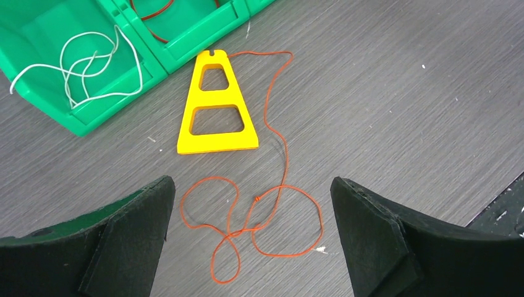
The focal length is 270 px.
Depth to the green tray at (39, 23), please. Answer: 0.332 m
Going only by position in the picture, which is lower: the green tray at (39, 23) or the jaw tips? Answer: the jaw tips
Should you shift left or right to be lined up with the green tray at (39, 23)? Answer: left
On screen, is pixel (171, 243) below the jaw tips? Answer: yes
